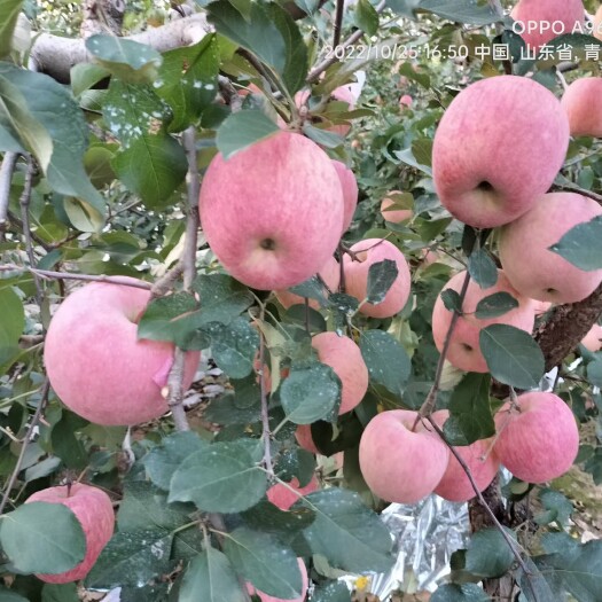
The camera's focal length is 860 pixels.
1. how wide would u say the red apple near 273,211 is
[inches]
Around 3.1 inches, I'd say.
2. Let me know the depth of the green leaf near 346,531. [inches]
It's roughly 18.4 inches from the lens.
3. How far is the thin twig near 188,275 from the green leaf near 346,531, in inches?
Roughly 6.6 inches in a straight line.
4. i need the depth for the red apple near 273,211
[inches]
The red apple near 273,211 sits about 18.3 inches away.
